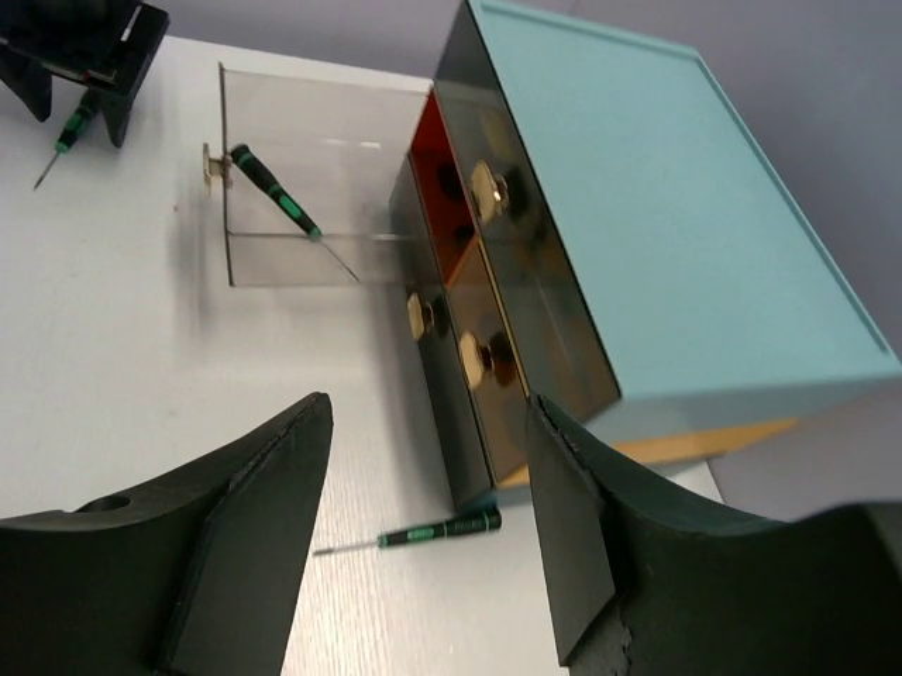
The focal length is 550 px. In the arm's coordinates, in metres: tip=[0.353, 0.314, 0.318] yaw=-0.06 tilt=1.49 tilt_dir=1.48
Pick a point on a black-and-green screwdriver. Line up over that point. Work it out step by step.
Black-and-green screwdriver: pixel (484, 521)
Spot straight below the gripper: (282, 593)
Gap right in the image ≈ 0.144 m
Gap up in the image ≈ 0.061 m
Image right, in the arm's axes = (cos(yaw), sin(yaw)) = (cos(-0.06), sin(-0.06)) = (0.998, -0.060)
Image up, in the arm's axes = (-sin(yaw), cos(yaw)) = (0.060, 0.998)
Move = gap right · image right + gap up · image up = 0.144 · (0.998, -0.060) + 0.061 · (0.060, 0.998) = (0.147, 0.052) m
Goal = tip + move = (0.353, 0.314) + (0.147, 0.052) = (0.500, 0.366) m
Distance to move = √(0.147² + 0.052²) = 0.156 m
Lined up before moving (within 0.02 m)? 0.156 ≥ 0.02, so no
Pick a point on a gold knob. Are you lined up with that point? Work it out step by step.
Gold knob: pixel (486, 186)
Spot straight below the gripper: (282, 593)
Gap right in the image ≈ 0.061 m
Gap up in the image ≈ 0.211 m
Image right, in the arm's axes = (cos(yaw), sin(yaw)) = (cos(-0.06), sin(-0.06)) = (0.998, -0.060)
Image up, in the arm's axes = (-sin(yaw), cos(yaw)) = (0.060, 0.998)
Move = gap right · image right + gap up · image up = 0.061 · (0.998, -0.060) + 0.211 · (0.060, 0.998) = (0.074, 0.207) m
Goal = tip + move = (0.353, 0.314) + (0.074, 0.207) = (0.427, 0.521) m
Distance to move = √(0.074² + 0.207²) = 0.220 m
Lined up (within 0.02 m)? 0.220 ≥ 0.02, so no
